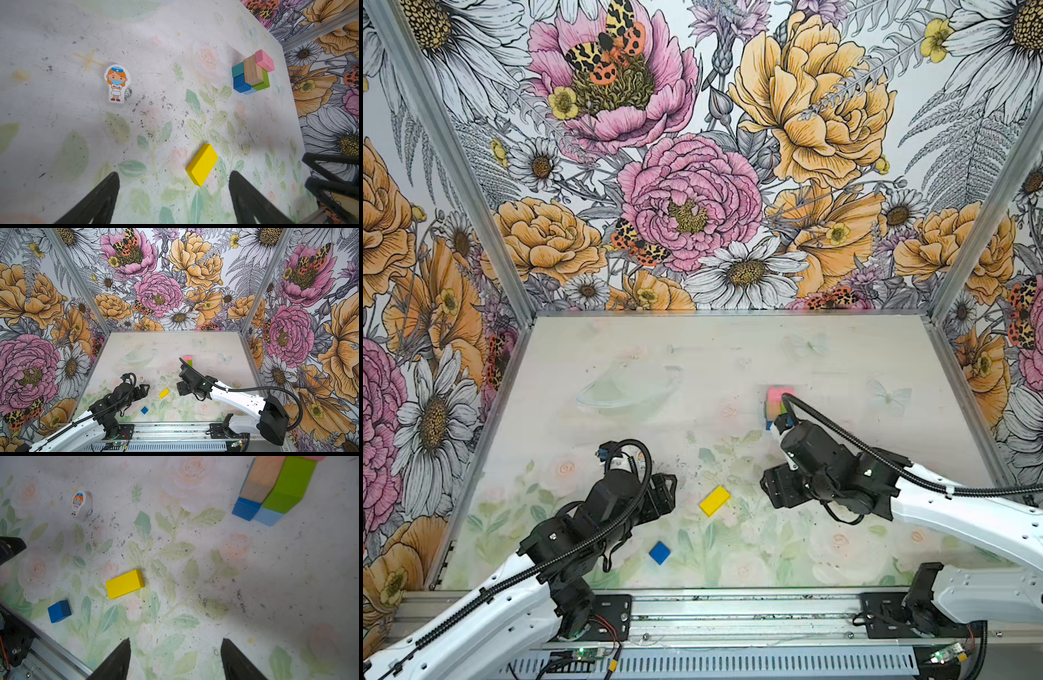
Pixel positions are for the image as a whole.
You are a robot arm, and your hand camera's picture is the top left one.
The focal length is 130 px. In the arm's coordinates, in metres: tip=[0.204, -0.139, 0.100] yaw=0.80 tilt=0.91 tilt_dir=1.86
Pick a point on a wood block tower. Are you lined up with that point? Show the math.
Wood block tower: at (252, 72)
Spot straight below the gripper: (137, 166)
Offset right in the picture: about 0.241 m
Offset up in the picture: about 0.181 m
Picture right, in the arm's axes = (cos(yaw), sin(yaw)) = (cos(0.80), sin(0.80)) = (0.697, 0.717)
Picture up, in the arm's axes = (-sin(yaw), cos(yaw)) = (-0.717, 0.697)
Move = offset right * picture right + offset up * picture up = 0.241 * (0.697, 0.717) + 0.181 * (-0.717, 0.697) = (0.038, 0.299) m
New position = tip + move = (0.204, -0.139) + (0.038, 0.299) = (0.242, 0.160) m
Length of the move = sqrt(0.038^2 + 0.299^2) = 0.301 m
Lined up (within 0.02 m)? 0.301 >= 0.02, so no
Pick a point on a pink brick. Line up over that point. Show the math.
Pink brick: at (264, 60)
Spot straight below the gripper: (137, 166)
Offset right in the picture: about 0.251 m
Offset up in the picture: about 0.199 m
Picture right, in the arm's axes = (cos(yaw), sin(yaw)) = (cos(0.80), sin(0.80)) = (0.697, 0.717)
Picture up, in the arm's axes = (-sin(yaw), cos(yaw)) = (-0.717, 0.697)
Move = offset right * picture right + offset up * picture up = 0.251 * (0.697, 0.717) + 0.199 * (-0.717, 0.697) = (0.032, 0.319) m
New position = tip + move = (0.204, -0.139) + (0.032, 0.319) = (0.236, 0.180) m
Length of the move = sqrt(0.032^2 + 0.319^2) = 0.321 m
Lined up already (within 0.02 m)? 0.321 >= 0.02, so no
